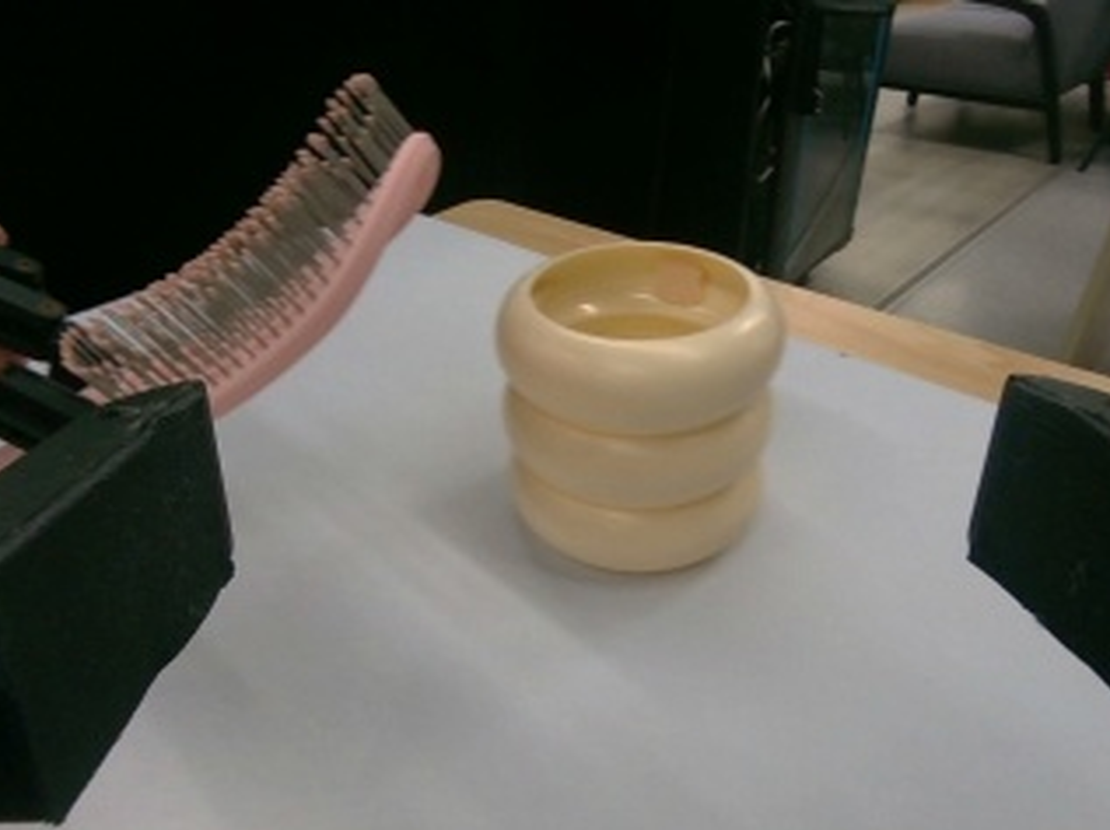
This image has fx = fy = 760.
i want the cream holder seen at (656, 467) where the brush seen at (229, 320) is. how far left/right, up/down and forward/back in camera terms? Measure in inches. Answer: 4.9 inches to the left / 1.7 inches up / 1.9 inches back
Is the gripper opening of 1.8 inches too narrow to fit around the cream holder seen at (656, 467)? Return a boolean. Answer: true
